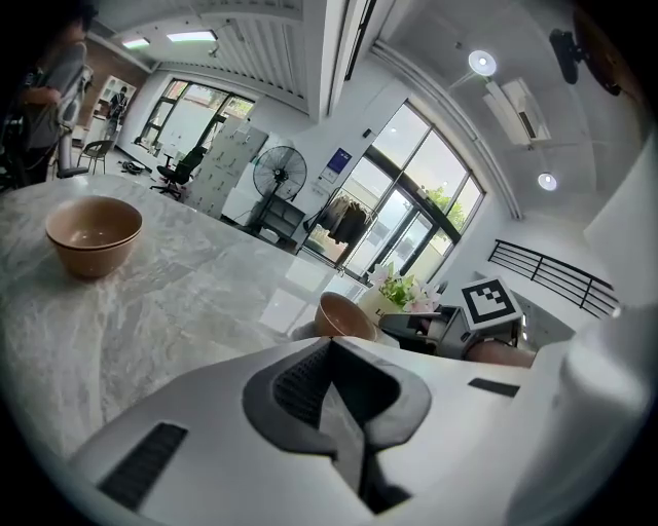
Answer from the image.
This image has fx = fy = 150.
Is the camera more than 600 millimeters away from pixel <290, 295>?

no

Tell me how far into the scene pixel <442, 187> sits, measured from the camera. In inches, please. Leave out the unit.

130.2

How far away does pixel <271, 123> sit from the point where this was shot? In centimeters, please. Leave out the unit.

231.0

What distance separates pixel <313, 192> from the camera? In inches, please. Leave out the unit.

112.7

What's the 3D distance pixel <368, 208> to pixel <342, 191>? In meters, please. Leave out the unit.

0.694

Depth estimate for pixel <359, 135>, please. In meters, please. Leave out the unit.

2.562

